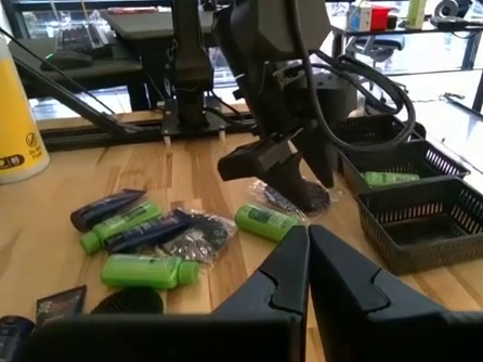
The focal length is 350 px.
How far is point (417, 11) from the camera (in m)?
2.29
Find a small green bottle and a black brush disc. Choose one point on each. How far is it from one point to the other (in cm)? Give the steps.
Small green bottle: pixel (263, 221), depth ≈ 44.0 cm
Black brush disc: pixel (133, 300), depth ≈ 35.2 cm
Offset across the image ≈ 14.4 cm
Depth offset = 44.0 - 35.2 = 8.8 cm
Straight-line distance = √(offset across the image² + depth offset²) = √(14.4² + 8.8²) = 16.9 cm
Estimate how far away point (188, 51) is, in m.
0.61
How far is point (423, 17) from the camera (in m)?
2.44
